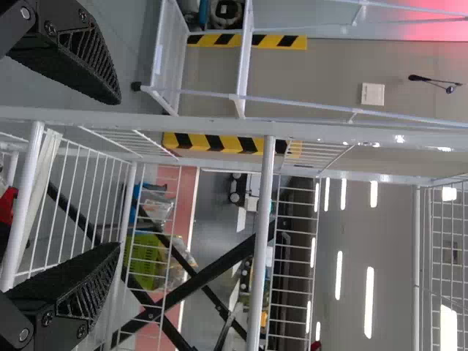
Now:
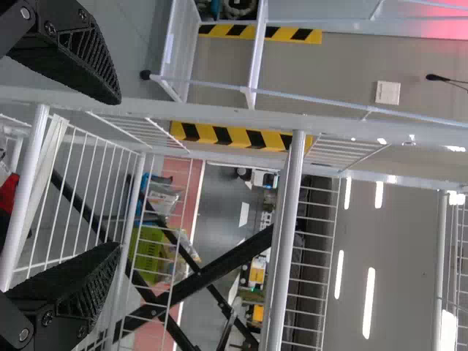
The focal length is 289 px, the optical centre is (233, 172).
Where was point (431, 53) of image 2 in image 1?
[412, 54]
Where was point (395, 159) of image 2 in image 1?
[382, 158]
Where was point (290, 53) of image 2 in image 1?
[277, 59]
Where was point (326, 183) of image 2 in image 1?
[308, 183]
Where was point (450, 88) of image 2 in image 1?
[431, 88]
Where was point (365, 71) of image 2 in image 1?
[350, 74]
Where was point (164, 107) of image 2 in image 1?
[149, 119]
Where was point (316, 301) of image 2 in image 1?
[303, 295]
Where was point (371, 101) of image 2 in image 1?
[357, 103]
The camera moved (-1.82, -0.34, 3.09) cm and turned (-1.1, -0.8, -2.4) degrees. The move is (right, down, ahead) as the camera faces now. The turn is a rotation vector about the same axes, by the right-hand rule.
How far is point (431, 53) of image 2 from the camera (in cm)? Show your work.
In image 1: (412, 54)
Lens distortion: small
With the camera's turn undone = (412, 54) rotated by (1.1, 0.8, 2.4) degrees = (424, 54)
Shift in x = 424 - 431 = -7 px, too small to triangulate
Estimated depth ≈ 151.3 cm
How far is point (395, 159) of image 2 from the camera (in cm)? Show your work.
In image 1: (382, 158)
Lens distortion: small
With the camera's turn undone = (382, 158) rotated by (1.1, 0.8, 2.4) degrees = (388, 159)
Shift in x = 388 - 395 = -7 px, too small to triangulate
Estimated depth ≈ 145.6 cm
